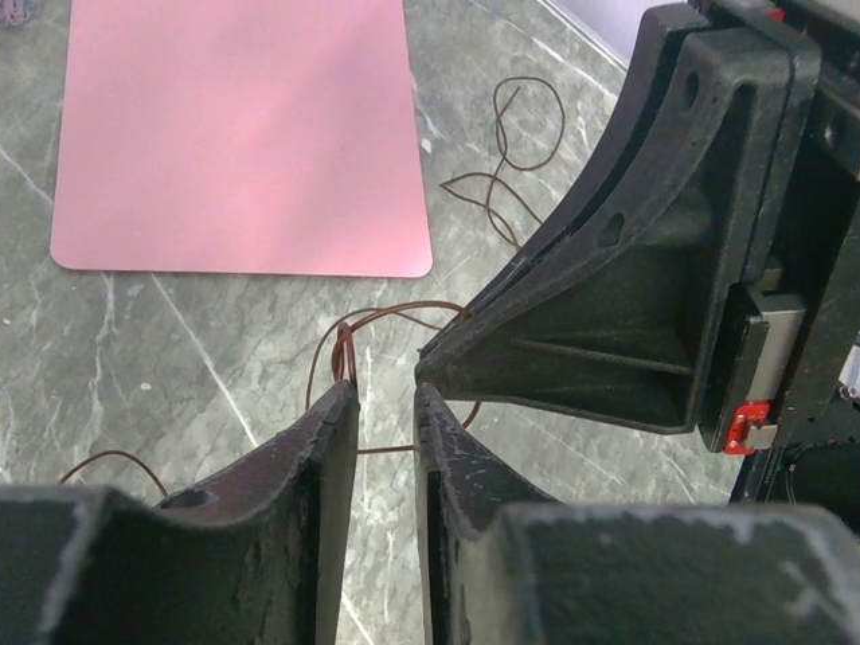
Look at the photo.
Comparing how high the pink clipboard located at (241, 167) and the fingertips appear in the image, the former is higher.
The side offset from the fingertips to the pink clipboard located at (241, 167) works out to 9.9 cm to the left.
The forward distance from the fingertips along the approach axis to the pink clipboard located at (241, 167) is 21.9 cm.
